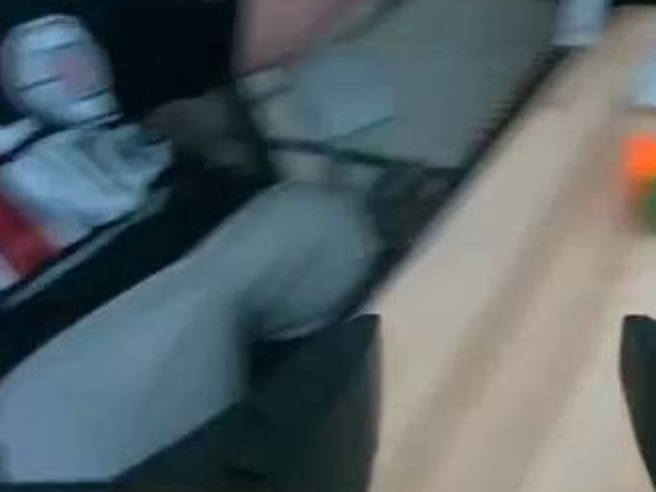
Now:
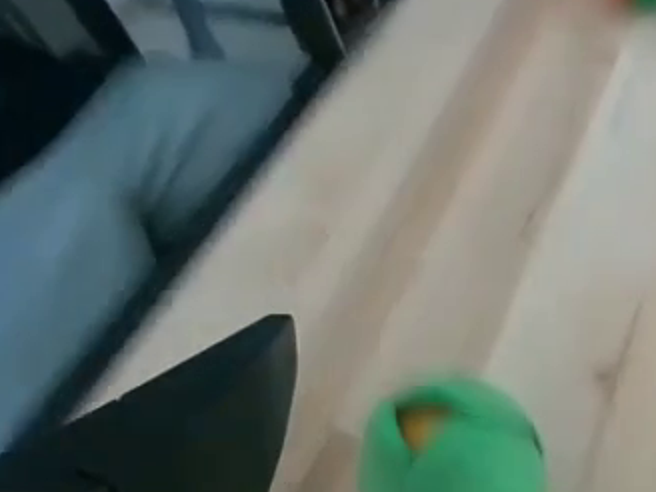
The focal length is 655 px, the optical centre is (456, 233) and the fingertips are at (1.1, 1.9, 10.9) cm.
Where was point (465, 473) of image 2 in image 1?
out of view
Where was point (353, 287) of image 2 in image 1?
[402, 454]
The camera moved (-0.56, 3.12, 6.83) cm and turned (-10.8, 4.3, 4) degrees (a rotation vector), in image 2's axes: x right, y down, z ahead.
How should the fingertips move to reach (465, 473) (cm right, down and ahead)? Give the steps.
Match in image 1: out of view, so can't triangulate
Depth ≈ 15.1 cm
Right of the camera = (x - centre x) · depth / focal length = (465 - 456) · 15.1 / 655 = 0.2 cm
Down from the camera = (y - centre y) · depth / focal length = (473 - 233) · 15.1 / 655 = 5.5 cm
From the fingertips = (right, down, depth) - fingertips = (0.2, 5.5, 15.1) - (1.1, 1.9, 10.9) = (-0.9, 3.6, 4.2) cm
Would the fingertips close on that exact spot? no
